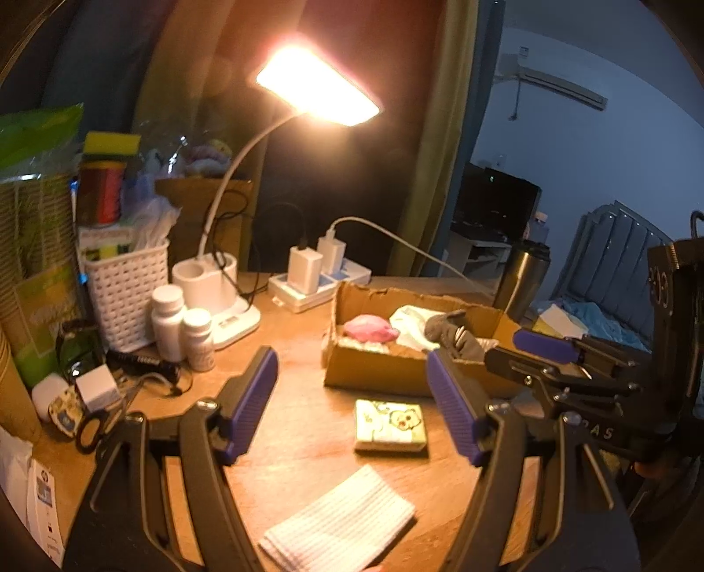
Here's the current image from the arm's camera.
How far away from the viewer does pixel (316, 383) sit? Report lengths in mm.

274mm

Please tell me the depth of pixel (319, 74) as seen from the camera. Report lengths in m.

0.139m

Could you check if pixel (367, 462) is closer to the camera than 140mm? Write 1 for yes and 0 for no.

0

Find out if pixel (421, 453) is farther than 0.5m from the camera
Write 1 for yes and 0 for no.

0

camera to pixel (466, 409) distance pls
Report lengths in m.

0.074m

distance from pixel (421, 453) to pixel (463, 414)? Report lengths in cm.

18.6cm

